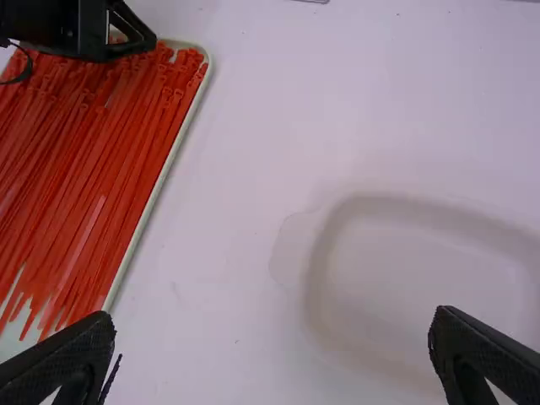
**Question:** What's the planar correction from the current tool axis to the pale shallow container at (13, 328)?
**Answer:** Left 9.7in and down 6.7in.

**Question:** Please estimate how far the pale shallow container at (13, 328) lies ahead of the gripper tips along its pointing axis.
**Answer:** Around 6.3in.

